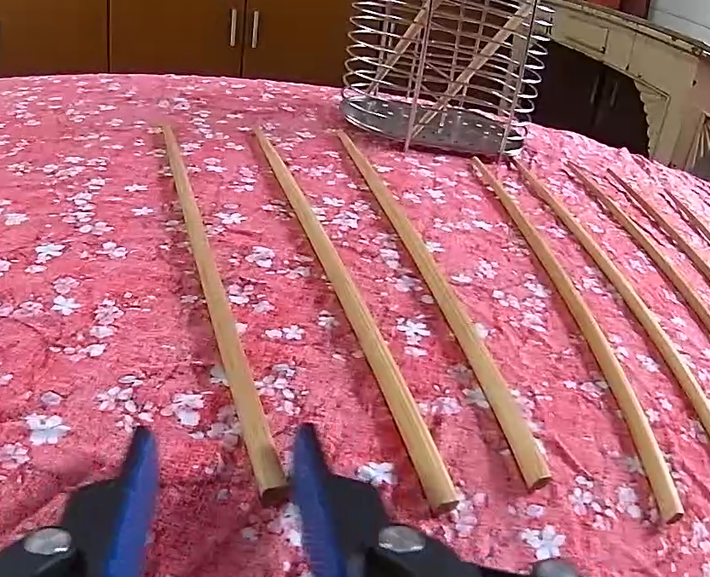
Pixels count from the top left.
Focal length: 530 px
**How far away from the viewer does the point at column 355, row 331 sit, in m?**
Looks like 0.171 metres.

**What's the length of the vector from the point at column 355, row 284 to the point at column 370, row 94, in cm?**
17.9 centimetres or so.

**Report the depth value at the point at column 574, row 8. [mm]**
The point at column 574, row 8 sits about 1030 millimetres away.

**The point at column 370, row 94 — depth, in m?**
It's about 0.326 metres away.

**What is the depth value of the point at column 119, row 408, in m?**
About 0.126 metres.

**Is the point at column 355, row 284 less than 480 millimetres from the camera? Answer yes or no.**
Yes.

